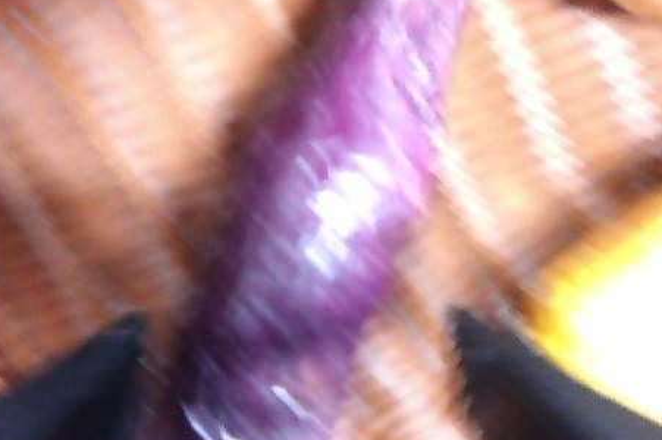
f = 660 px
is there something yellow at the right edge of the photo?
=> yes, there's a bright yellow and white thing partly in view on the right.
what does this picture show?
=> it's a blurry close-up of a long, shiny purple thing that looks like an eggplant over a striped orange-brown surface, with black gripper tips in the bottom corners and part of a yellow and white object on the right.
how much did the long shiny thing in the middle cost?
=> i can't tell what it cost from a photo.
